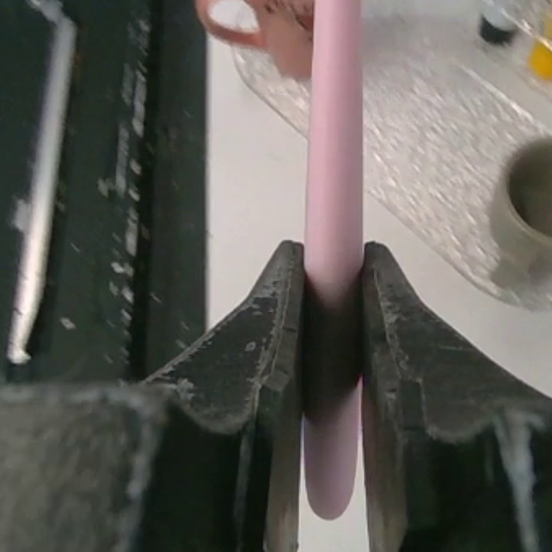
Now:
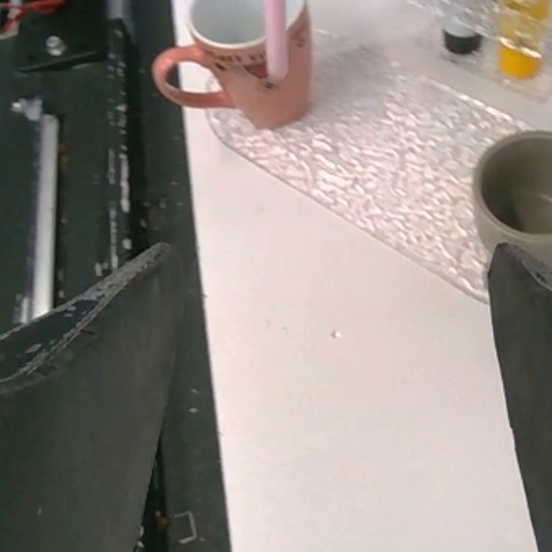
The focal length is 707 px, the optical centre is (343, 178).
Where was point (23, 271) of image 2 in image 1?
[23, 175]
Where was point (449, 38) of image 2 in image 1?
[486, 26]
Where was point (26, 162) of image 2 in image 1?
[37, 62]
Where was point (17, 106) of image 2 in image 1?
[34, 2]
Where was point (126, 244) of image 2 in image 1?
[135, 168]
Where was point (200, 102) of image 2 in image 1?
[232, 38]
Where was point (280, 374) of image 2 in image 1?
hidden
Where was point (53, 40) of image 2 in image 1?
out of view
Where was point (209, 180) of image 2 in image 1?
[227, 119]
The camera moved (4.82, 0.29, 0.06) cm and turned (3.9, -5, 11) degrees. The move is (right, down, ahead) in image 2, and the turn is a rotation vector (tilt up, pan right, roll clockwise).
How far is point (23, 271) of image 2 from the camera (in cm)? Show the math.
In image 1: (23, 175)
Lens distortion: small
With the camera's turn undone = (23, 175) rotated by (-3.9, 5, -11) degrees = (103, 276)
Shift in x = 103 - 23 = 80 px
Pixels from centre = 103 - 343 = -240 px
Depth = (focal length * move right - pixels from centre * move ahead) / shift = (707 * 4.82 - (-240) * 0.06) / 80 = (3407.74 - (-14.4)) / 80 = 3422.14 / 80 = 42.8 cm
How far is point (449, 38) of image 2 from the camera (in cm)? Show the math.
In image 1: (486, 26)
Lens distortion: small
With the camera's turn undone = (486, 26) rotated by (-3.9, 5, -11) degrees = (521, 43)
Shift in x = 521 - 449 = 72 px
Pixels from centre = 521 - 343 = 178 px
Depth = (focal length * move right - pixels from centre * move ahead) / shift = (707 * 4.82 - 178 * 0.06) / 72 = (3407.74 - 10.68) / 72 = 3397.06 / 72 = 47.2 cm
